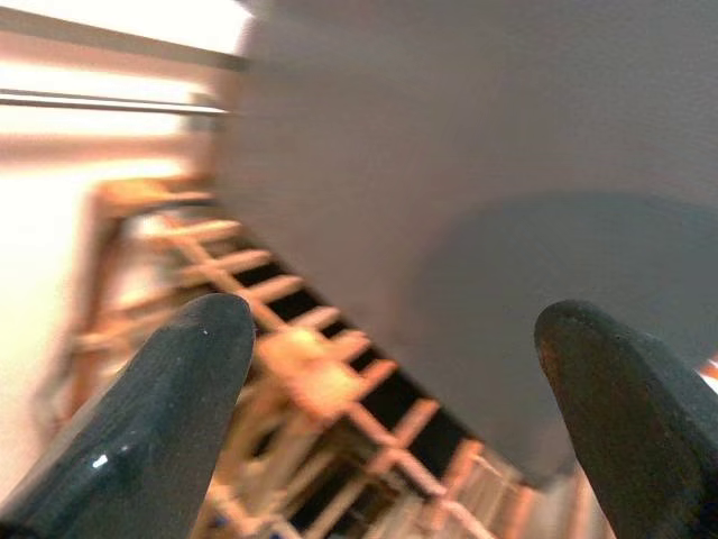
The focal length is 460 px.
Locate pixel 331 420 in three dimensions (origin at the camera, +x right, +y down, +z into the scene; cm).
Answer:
(-2.3, 11.0, 33.0)

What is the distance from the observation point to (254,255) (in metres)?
0.431

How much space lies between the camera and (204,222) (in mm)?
468

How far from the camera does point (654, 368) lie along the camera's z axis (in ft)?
0.231

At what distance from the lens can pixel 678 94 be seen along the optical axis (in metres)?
0.244

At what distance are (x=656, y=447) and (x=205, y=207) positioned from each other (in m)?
0.454

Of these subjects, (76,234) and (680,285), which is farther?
(76,234)

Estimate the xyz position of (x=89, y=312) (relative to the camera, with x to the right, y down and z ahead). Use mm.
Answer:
(-292, 46, 483)

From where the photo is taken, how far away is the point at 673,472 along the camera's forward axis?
0.202 feet

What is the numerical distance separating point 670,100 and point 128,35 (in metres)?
0.362

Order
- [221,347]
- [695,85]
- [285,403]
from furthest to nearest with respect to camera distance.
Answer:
[285,403] > [695,85] > [221,347]

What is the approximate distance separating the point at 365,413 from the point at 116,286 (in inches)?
11.89

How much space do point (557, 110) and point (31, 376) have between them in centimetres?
57.2

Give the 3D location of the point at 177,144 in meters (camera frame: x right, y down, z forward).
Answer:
(-0.186, -0.125, 0.456)

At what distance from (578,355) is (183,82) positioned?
0.423 m

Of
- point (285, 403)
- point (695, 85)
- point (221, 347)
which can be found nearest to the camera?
point (221, 347)

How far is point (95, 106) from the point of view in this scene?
0.346m

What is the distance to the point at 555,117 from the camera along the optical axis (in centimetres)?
27.7

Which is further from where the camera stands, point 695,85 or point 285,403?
point 285,403

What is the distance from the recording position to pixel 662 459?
0.064m

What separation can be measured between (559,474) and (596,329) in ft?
1.067

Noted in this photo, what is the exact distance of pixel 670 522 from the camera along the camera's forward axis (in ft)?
0.205
